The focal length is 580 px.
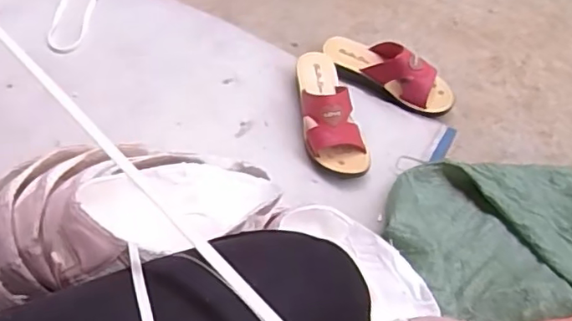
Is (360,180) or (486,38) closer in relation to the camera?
(360,180)

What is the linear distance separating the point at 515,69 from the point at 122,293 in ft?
2.764

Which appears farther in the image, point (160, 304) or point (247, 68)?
point (247, 68)

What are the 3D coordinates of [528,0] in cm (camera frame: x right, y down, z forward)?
(46.0, -30.4, 109.3)

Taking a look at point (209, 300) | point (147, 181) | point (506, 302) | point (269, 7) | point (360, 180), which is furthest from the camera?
point (269, 7)

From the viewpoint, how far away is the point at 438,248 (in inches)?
30.75

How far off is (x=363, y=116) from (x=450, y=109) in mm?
148

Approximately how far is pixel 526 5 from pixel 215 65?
0.600 m

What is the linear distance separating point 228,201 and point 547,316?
17.45 inches

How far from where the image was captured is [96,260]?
0.437 m

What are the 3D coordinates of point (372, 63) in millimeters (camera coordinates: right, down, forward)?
(144, -161, 960)

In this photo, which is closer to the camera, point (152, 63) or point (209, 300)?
point (209, 300)

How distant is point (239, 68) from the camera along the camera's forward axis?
0.961 meters

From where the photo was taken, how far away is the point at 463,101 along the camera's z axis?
0.959 meters

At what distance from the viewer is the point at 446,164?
86.3 cm

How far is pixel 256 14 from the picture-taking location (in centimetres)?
104.1

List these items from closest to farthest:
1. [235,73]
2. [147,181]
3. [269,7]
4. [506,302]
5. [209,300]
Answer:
[209,300]
[147,181]
[506,302]
[235,73]
[269,7]

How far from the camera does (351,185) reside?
2.819 ft

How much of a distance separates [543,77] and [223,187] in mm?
662

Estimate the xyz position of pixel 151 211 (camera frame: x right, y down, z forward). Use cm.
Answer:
(-12.9, 4.8, 55.2)

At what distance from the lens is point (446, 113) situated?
0.941 meters

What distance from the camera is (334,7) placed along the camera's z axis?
1.074 metres

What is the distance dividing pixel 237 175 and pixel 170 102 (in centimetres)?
36.1
